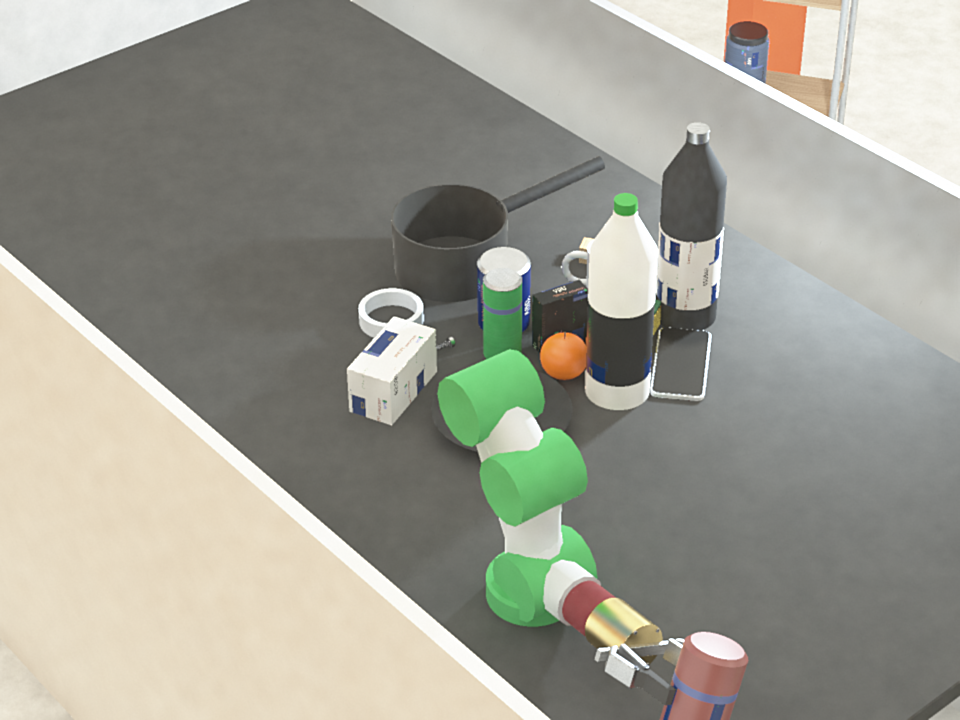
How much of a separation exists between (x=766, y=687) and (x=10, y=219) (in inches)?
56.38

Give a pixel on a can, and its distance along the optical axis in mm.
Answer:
[502, 311], 2782 mm

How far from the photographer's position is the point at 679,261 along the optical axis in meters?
2.83

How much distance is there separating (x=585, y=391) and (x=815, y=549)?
1.368 ft

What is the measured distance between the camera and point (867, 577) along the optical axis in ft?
8.23

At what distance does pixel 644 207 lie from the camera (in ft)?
10.34

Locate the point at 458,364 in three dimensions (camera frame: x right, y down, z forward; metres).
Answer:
(-0.030, 0.006, 2.846)

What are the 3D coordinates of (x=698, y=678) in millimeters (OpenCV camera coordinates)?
(234, 340, 2187)

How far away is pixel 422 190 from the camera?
9.924 ft

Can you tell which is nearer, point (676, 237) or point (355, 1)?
point (676, 237)

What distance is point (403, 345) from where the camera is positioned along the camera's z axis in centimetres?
275.8

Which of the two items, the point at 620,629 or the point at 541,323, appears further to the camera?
the point at 541,323

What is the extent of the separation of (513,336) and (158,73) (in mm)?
1004

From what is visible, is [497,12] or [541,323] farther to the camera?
[497,12]

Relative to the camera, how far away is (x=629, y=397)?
2.75 metres

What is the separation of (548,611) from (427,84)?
4.214 ft

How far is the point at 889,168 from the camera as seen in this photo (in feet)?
9.65

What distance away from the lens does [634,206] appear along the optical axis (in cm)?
260.2
